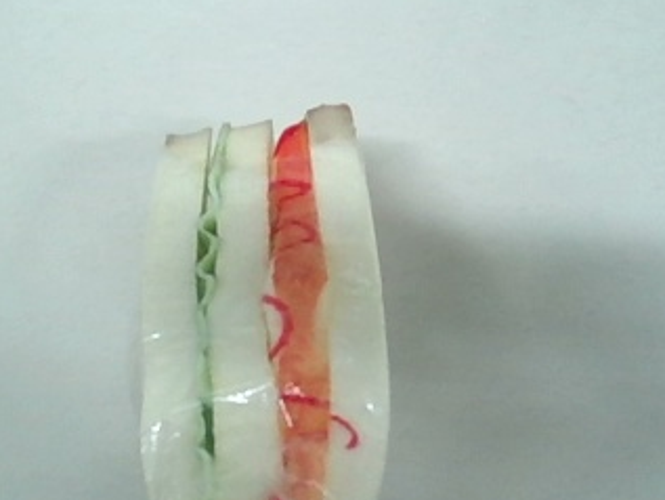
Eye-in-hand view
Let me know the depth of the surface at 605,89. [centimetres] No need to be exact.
24 centimetres.
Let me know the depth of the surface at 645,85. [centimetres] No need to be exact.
24 centimetres.
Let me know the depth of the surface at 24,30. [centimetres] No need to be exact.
25 centimetres.
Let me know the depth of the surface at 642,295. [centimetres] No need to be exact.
25 centimetres.
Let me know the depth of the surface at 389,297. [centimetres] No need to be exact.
26 centimetres.
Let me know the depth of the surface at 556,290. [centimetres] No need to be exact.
25 centimetres.
